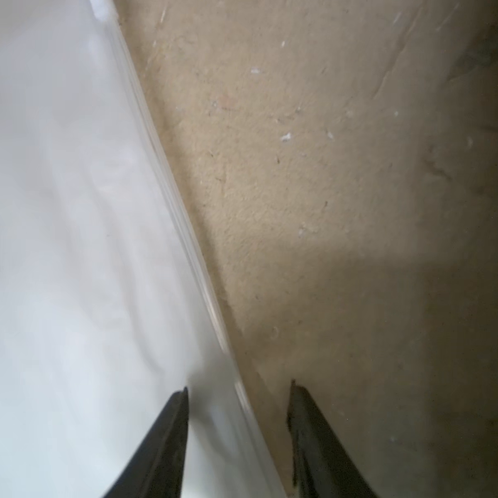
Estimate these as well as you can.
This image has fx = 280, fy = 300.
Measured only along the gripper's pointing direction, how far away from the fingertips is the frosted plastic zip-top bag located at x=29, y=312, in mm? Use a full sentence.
For the fingertips to be even with the frosted plastic zip-top bag located at x=29, y=312, the arm must advance 19 millimeters.

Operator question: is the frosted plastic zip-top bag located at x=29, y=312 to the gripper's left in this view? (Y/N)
Y

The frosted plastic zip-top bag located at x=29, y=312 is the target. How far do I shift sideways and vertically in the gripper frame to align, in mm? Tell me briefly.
Shift 77 millimeters to the left and 22 millimeters up.

